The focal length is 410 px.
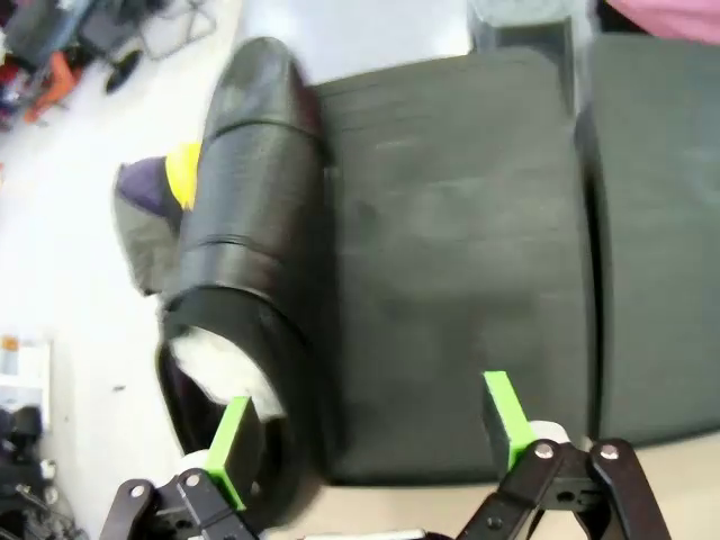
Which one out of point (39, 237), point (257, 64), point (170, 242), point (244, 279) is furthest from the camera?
point (39, 237)

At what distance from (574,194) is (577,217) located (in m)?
0.013

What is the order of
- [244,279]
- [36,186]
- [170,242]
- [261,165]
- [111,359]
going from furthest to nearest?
[36,186], [111,359], [170,242], [261,165], [244,279]

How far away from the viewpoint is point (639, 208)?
18.7 centimetres

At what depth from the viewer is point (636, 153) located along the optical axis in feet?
0.608

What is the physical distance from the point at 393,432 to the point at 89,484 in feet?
6.638

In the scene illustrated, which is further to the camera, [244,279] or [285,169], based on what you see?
[285,169]

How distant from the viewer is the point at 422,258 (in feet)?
0.729

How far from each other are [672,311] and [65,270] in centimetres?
238.3

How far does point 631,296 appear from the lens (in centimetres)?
19.2

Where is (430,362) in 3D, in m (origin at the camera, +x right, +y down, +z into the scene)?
(0.038, 0.048, 0.223)

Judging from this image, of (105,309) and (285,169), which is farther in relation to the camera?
(105,309)

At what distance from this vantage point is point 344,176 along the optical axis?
0.234 m

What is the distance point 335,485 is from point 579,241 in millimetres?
209

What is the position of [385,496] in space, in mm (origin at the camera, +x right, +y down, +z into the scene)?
(17, 170, 285)

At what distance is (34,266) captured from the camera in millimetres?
1923

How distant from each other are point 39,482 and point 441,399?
2.413 m

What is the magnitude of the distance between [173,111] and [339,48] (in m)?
0.869

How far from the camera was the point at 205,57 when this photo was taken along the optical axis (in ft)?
5.848

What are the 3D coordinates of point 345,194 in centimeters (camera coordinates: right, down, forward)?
(-1.0, -4.8, 23.4)

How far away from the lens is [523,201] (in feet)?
0.668

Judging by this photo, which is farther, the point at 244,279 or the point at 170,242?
the point at 170,242

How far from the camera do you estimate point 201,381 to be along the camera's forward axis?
0.187 meters
